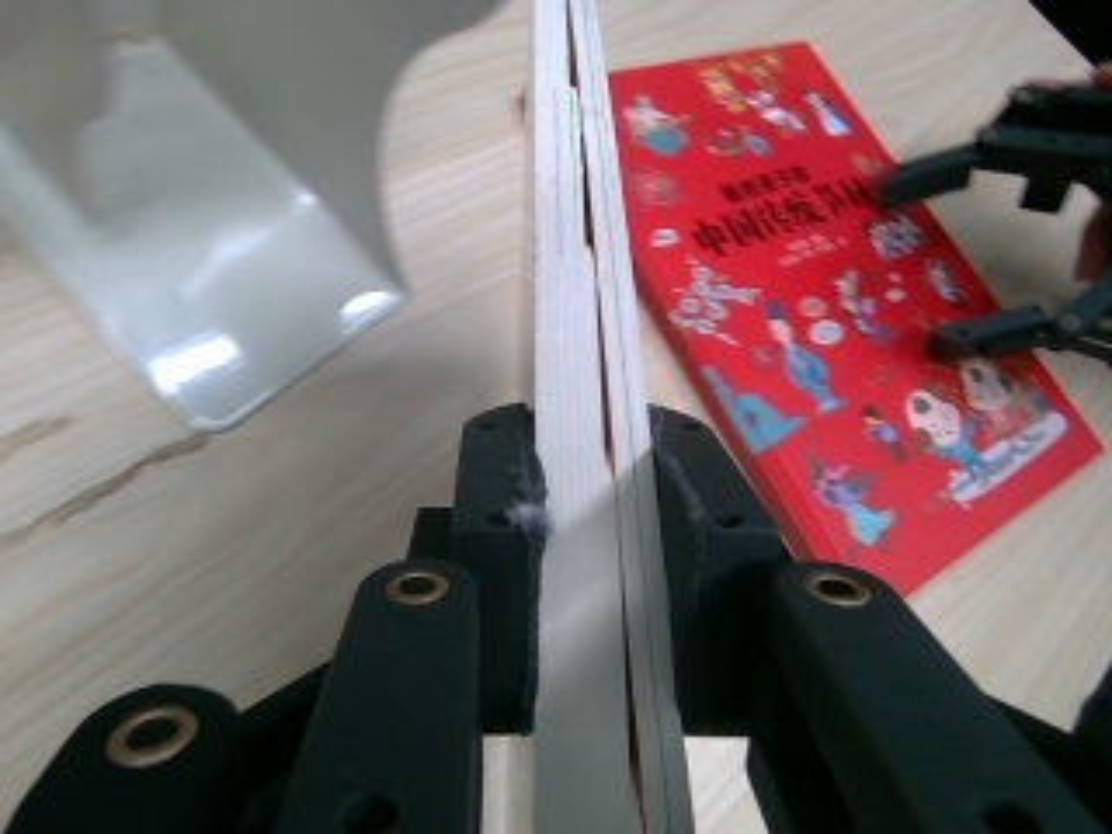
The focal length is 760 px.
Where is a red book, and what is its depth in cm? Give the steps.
Position in the image: (901, 446)
Endpoints: (636, 70), (977, 540)
Size in pixels = √((977 - 636)² + (540 - 70)²) = 581 px
Actual size ≈ 24.2 cm
Depth = focal length × actual size / size in pixels = 760 × 24.2 / 581 = 31.7 cm
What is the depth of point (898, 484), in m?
0.29
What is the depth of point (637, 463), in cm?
9.5
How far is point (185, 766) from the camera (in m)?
0.05
